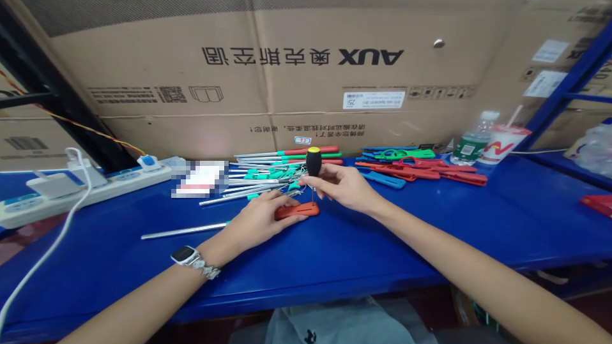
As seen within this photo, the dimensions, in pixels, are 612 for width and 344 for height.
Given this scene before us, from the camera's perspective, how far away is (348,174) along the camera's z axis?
303 mm

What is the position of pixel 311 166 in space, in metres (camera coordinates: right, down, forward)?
(0.009, -0.012, 0.308)

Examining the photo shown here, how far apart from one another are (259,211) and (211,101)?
1.091ft

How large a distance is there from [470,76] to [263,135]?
0.515 metres

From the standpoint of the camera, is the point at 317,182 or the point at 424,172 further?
the point at 424,172

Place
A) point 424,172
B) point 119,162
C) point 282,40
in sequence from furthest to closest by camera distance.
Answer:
point 119,162
point 424,172
point 282,40

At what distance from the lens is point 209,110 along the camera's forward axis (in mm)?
461

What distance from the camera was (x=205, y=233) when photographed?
1.260 feet

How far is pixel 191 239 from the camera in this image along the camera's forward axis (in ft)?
1.271

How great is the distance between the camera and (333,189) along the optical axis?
300 millimetres

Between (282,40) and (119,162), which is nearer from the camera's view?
(282,40)

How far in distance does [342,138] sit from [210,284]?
17.76 inches

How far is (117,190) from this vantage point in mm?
452

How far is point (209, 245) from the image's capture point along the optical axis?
28.5 cm

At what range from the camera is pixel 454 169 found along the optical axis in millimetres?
484

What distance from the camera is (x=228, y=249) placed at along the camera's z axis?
27.6 centimetres

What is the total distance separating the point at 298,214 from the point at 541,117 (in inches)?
30.00

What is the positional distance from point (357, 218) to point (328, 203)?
0.213 feet

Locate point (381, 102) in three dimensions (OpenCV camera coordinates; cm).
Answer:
(18.1, -21.7, 45.7)

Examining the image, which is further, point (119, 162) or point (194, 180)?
point (119, 162)

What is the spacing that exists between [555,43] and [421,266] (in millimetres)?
672

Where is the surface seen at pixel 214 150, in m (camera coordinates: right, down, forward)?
(-0.230, -0.075, 0.542)

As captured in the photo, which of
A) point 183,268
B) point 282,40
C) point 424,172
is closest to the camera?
point 183,268
